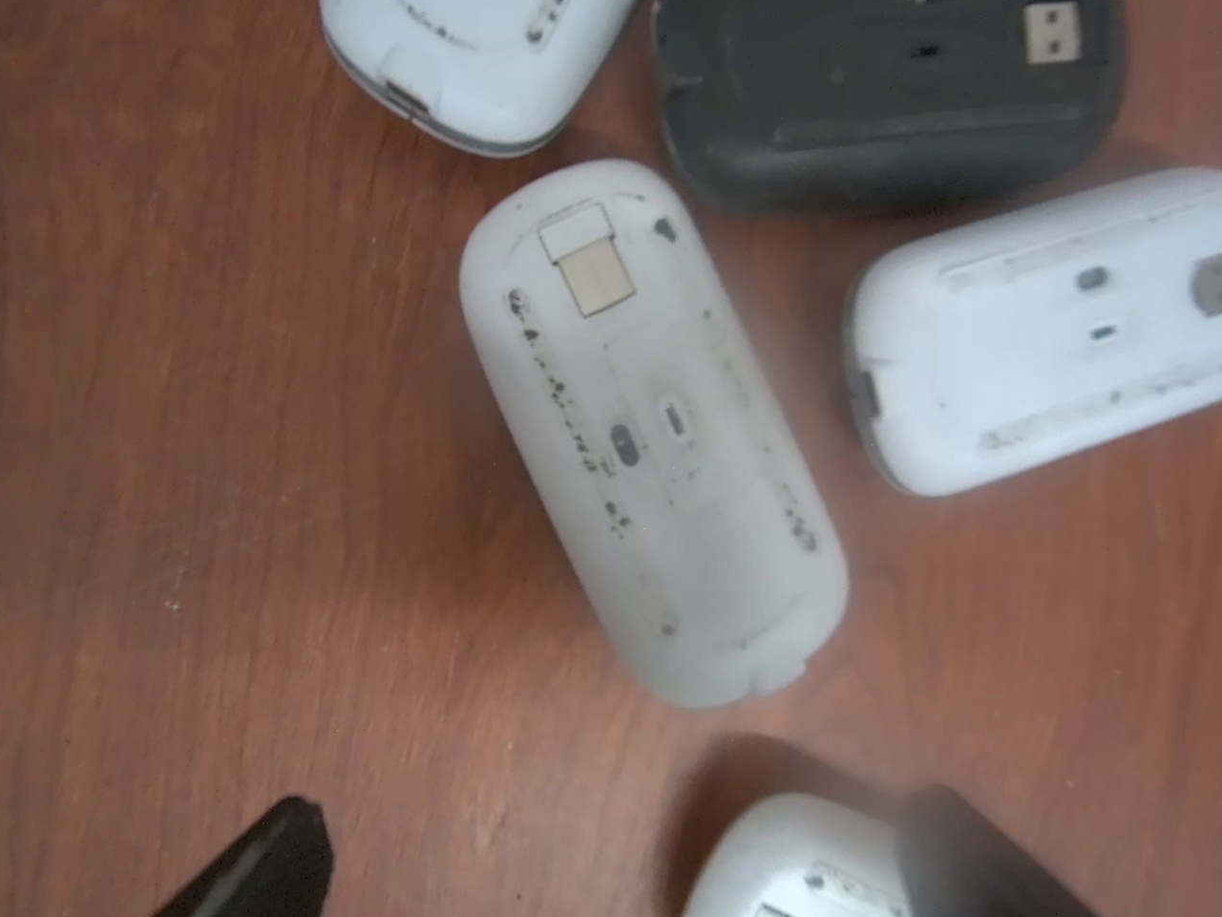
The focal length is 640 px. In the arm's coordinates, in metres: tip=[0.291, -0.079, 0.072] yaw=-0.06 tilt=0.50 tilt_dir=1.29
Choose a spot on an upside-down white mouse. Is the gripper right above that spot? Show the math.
Upside-down white mouse: at (780, 910)
Going straight down, the gripper lands at: (594, 670)
Gap right in the picture ~ 0.038 m
Gap up in the picture ~ -0.042 m
Picture right, in the arm's axes = (cos(yaw), sin(yaw)) = (cos(-0.06), sin(-0.06)) = (0.998, -0.060)
Picture up, in the arm's axes = (-sin(yaw), cos(yaw)) = (0.060, 0.998)
Move = gap right * picture right + gap up * picture up = 0.038 * (0.998, -0.060) + (-0.042) * (0.060, 0.998) = (0.035, -0.044) m
Target = tip + move = (0.291, -0.079) + (0.035, -0.044) = (0.326, -0.123) m
Length of the move = sqrt(0.035**2 + (-0.044)**2) = 0.056 m
Lined up (within 0.02 m)? 0.056 >= 0.02, so no
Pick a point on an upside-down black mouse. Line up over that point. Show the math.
Upside-down black mouse: at (889, 67)
Going straight down, the gripper lands at: (594, 670)
Gap right in the picture ~ 0.061 m
Gap up in the picture ~ 0.125 m
Picture right, in the arm's axes = (cos(yaw), sin(yaw)) = (cos(-0.06), sin(-0.06)) = (0.998, -0.060)
Picture up, in the arm's axes = (-sin(yaw), cos(yaw)) = (0.060, 0.998)
Move = gap right * picture right + gap up * picture up = 0.061 * (0.998, -0.060) + 0.125 * (0.060, 0.998) = (0.068, 0.121) m
Target = tip + move = (0.291, -0.079) + (0.068, 0.121) = (0.359, 0.042) m
Length of the move = sqrt(0.068**2 + 0.121**2) = 0.139 m
Already lined up (within 0.02 m)? 0.139 >= 0.02, so no
